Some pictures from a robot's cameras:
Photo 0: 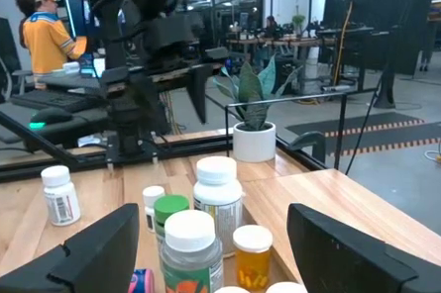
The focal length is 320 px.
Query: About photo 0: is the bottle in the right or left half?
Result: Left.
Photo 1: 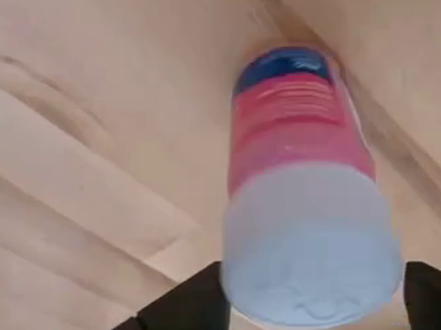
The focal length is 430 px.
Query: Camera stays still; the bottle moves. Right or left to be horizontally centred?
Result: Left.
